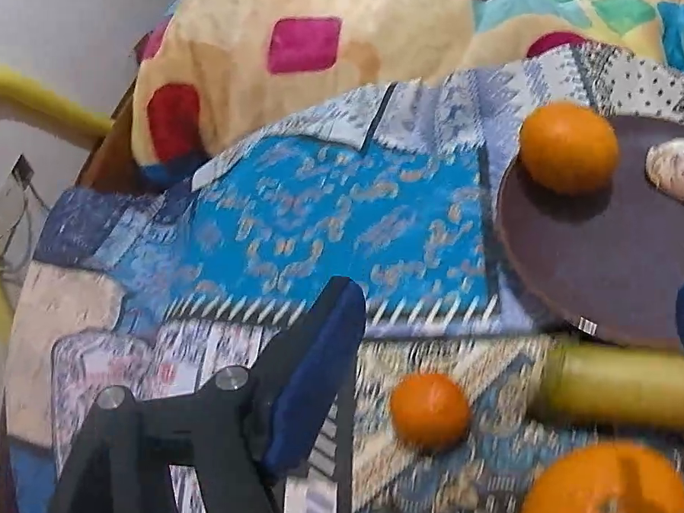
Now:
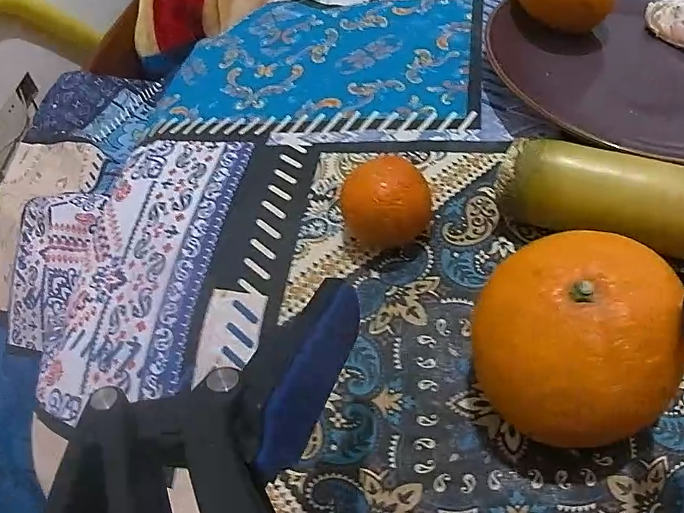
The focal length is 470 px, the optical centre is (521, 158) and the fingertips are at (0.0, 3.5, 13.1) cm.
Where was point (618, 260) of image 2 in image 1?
[635, 480]
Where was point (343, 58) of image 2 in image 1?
[361, 235]
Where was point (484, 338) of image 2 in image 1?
out of view
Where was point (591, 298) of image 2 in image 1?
out of view
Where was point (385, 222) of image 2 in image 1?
[431, 429]
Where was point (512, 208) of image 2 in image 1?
[541, 410]
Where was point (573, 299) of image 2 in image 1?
out of view
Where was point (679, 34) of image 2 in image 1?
[678, 187]
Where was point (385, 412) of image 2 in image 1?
out of view
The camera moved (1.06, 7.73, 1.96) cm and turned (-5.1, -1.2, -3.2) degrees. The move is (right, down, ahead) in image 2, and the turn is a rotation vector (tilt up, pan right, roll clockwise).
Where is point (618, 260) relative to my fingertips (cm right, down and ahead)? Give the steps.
Match in image 1: (635, 480)
Lens distortion: too large to triangulate
Depth by eye ≈ 12.6 cm
Right of the camera = (x − centre x) × depth / focal length = (618 − 521) × 12.6 / 470 = 2.6 cm
Down from the camera = (y − centre y) × depth / focal length = (260 − 158) × 12.6 / 470 = 2.7 cm
Offset = (right, down, depth) − fingertips = (2.6, 2.7, 12.6) − (0.0, 3.5, 13.1) = (2.6, -0.8, -0.5) cm
If I closed now, would that point be between the fingertips? maybe
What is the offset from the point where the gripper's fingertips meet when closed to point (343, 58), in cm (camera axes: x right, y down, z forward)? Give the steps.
Match in image 1: (361, 235)
Lens distortion: too large to triangulate
Depth by eye ≈ 26.3 cm
Right of the camera ≈ -10.7 cm
Down from the camera ≈ -6.0 cm
Offset = (right, down, depth) − fingertips = (-10.7, -6.0, 26.3) − (0.0, 3.5, 13.1) = (-10.7, -9.5, 13.2) cm
If I closed now, would that point be between the fingertips? no
